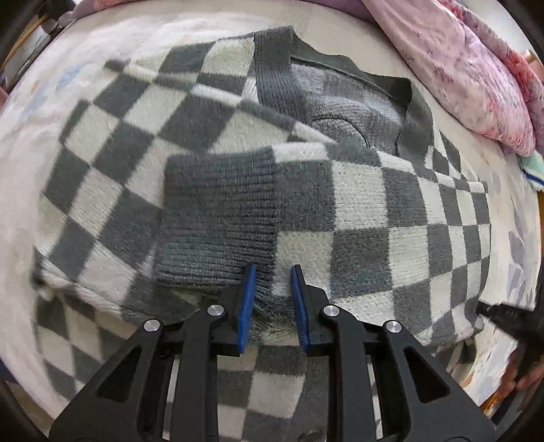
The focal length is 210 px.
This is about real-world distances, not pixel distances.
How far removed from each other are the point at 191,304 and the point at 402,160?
0.205m

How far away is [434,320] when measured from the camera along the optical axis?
124 millimetres

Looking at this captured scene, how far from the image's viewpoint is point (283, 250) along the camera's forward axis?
5.03 inches

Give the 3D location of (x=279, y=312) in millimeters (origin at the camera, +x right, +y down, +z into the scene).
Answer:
(4, 57, 115)

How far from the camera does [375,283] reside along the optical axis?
125mm

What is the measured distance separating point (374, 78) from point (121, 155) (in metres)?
0.296

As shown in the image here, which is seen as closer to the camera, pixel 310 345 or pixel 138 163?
pixel 310 345

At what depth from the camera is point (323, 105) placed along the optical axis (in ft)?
0.561

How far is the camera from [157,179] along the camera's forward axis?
132 millimetres

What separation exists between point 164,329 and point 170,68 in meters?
0.219

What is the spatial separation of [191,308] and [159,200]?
0.076 metres

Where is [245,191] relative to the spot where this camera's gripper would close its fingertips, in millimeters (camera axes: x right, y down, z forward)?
(-16, -51, 0)

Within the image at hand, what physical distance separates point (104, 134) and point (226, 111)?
0.111m

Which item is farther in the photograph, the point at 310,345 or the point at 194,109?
the point at 194,109

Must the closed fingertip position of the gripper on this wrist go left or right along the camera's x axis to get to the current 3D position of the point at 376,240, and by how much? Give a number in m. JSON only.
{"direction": "right", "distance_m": 0.074}

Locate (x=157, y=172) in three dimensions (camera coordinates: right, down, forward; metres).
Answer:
(-0.083, -0.032, 0.133)

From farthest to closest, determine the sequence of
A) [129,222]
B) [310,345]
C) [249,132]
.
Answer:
[249,132], [129,222], [310,345]

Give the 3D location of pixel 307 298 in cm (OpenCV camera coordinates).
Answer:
(1.6, 3.7, 8.8)

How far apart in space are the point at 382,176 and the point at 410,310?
107 millimetres

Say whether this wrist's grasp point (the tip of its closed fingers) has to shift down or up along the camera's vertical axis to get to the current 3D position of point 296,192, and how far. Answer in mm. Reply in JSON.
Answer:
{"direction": "up", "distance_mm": 50}

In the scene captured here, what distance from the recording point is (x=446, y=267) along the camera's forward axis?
0.460ft

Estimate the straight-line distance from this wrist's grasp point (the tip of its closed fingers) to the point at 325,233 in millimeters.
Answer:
42

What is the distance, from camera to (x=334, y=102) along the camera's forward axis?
17.4 cm

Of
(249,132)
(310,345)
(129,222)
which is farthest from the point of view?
(249,132)

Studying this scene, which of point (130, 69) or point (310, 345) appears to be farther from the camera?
point (130, 69)

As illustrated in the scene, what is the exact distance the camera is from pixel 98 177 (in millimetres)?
122

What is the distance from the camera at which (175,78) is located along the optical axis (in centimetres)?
14.6
